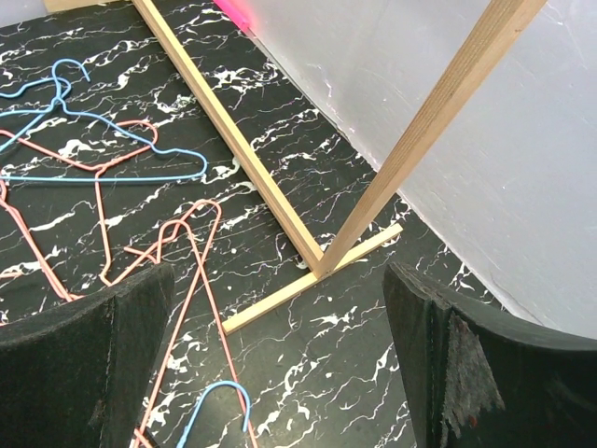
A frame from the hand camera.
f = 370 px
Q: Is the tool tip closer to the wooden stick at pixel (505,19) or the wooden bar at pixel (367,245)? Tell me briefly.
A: Looks like the wooden stick.
